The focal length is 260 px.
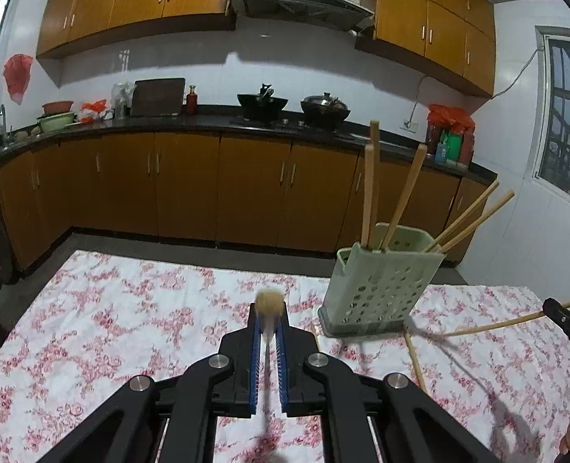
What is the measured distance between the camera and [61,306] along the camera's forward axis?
10.09 inches

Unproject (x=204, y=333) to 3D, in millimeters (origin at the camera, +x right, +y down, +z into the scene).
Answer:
(-101, 128, 293)

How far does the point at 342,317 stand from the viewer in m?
0.310

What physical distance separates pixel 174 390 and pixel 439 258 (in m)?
0.317

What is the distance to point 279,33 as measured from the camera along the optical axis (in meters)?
1.466

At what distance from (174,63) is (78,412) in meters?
2.074

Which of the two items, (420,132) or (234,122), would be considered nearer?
(234,122)

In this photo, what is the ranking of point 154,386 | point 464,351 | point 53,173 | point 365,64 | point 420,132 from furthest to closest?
point 420,132, point 365,64, point 53,173, point 464,351, point 154,386

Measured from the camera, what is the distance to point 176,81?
5.041 feet

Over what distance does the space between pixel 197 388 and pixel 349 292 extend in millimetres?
250

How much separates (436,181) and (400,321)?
4.810ft

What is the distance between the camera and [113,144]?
1209mm

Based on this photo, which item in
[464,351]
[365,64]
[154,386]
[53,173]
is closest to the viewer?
[154,386]

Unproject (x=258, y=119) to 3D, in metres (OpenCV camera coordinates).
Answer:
(-0.152, -0.686, 1.462)

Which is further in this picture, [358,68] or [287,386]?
[358,68]

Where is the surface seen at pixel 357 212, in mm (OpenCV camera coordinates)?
(449, -118, 1544)

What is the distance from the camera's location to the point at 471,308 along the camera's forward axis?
42.0 cm

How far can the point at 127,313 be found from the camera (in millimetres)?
290

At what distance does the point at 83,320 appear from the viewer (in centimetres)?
25.3

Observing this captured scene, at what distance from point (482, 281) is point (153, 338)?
2.129 meters

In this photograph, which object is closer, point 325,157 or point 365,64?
point 325,157

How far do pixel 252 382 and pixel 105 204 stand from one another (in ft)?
5.790

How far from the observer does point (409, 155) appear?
139.8cm
